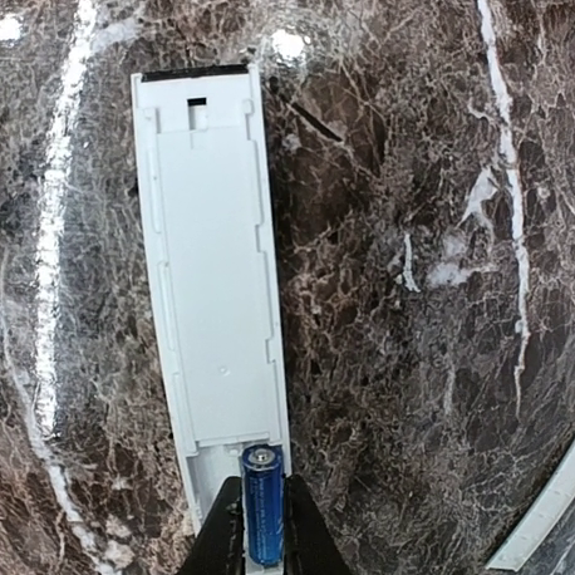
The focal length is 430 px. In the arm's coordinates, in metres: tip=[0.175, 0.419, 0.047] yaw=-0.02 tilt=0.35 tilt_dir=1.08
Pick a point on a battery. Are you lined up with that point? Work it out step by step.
Battery: at (264, 471)
Spot straight below the gripper: (263, 492)
Gap right in the picture ≈ -0.001 m
Gap up in the picture ≈ 0.011 m
Picture right, in the arm's axes = (cos(yaw), sin(yaw)) = (cos(-0.02), sin(-0.02)) = (1.000, -0.020)
Picture up, in the arm's axes = (-sin(yaw), cos(yaw)) = (0.020, 1.000)
Move = gap right × picture right + gap up × picture up = -0.001 × (1.000, -0.020) + 0.011 × (0.020, 1.000) = (-0.001, 0.011) m
New position = tip + move = (0.175, 0.419) + (-0.001, 0.011) = (0.174, 0.430) m
Length of the move = √((-0.001)² + 0.011²) = 0.011 m
Lined up (within 0.02 m)? 0.011 < 0.02, so yes
